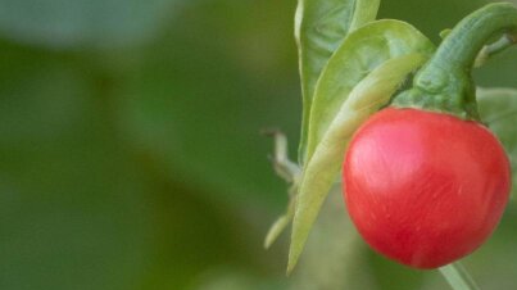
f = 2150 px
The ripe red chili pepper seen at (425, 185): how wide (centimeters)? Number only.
2.1
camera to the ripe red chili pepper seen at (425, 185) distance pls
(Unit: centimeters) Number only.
26.9
